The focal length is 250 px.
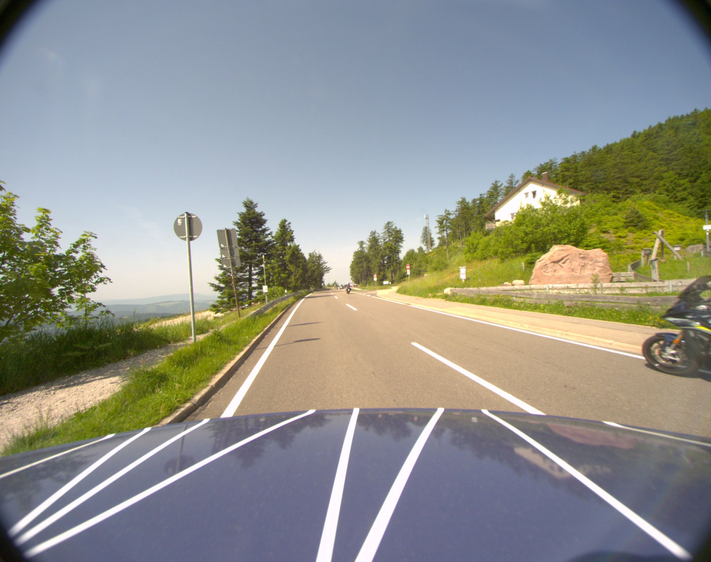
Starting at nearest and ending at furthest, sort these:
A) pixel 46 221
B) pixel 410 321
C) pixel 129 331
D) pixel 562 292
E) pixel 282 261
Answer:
pixel 46 221
pixel 129 331
pixel 410 321
pixel 562 292
pixel 282 261

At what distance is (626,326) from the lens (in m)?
6.64

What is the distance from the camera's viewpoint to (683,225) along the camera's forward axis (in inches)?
961

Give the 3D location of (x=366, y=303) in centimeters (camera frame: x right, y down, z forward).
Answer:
(70, 146, 1864)

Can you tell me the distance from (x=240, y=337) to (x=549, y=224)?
82.2 ft

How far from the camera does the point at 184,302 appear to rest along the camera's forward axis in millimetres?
5111

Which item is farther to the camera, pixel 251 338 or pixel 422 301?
pixel 422 301

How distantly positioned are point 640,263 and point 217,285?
115 feet

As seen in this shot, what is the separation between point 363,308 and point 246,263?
53.6 ft

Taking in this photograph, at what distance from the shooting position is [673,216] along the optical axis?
2993 centimetres

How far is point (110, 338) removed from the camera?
6.57 meters

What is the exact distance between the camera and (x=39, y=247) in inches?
214

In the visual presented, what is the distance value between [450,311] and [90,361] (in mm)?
12260

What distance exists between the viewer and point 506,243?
78.0 feet

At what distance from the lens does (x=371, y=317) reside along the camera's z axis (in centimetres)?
1133

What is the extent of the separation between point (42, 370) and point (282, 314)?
354 inches

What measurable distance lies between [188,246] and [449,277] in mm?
24846

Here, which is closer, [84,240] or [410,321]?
[84,240]

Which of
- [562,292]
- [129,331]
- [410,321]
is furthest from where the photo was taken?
[562,292]

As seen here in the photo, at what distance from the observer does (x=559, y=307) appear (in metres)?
8.63

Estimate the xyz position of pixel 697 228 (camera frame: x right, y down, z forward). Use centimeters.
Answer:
(3233, -525, 2372)

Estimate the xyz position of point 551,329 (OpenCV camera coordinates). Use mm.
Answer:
(5522, 1302, 7082)

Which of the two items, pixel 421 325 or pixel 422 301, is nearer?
pixel 421 325
